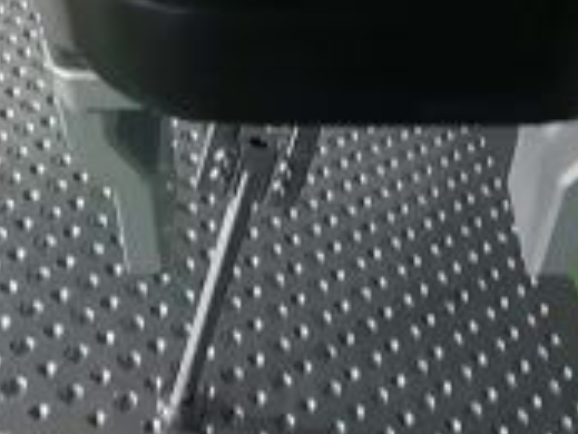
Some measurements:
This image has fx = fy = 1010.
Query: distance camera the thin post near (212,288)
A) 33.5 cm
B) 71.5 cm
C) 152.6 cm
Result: A
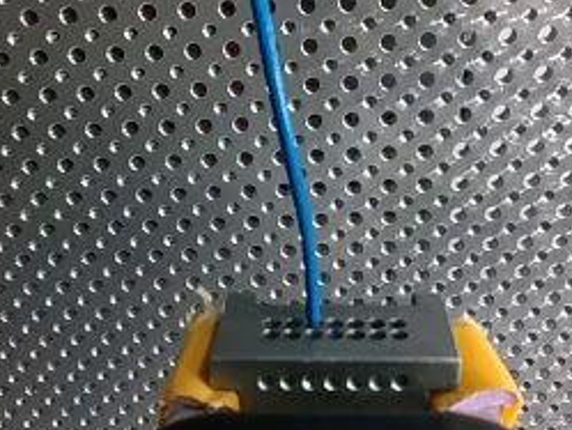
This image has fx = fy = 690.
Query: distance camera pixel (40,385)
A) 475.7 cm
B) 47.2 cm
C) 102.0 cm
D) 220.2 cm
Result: B
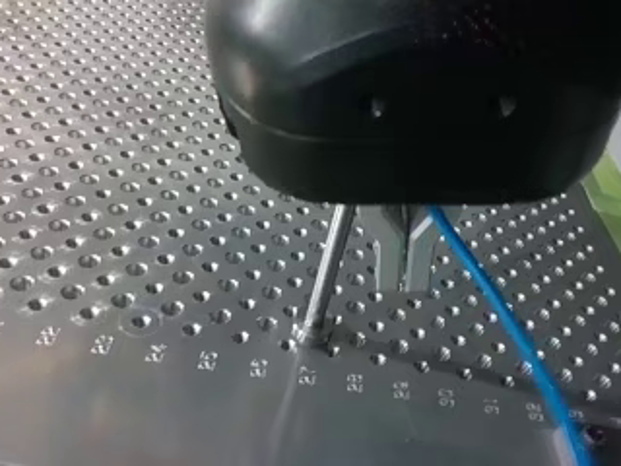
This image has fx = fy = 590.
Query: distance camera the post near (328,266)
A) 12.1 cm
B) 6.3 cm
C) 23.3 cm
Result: C
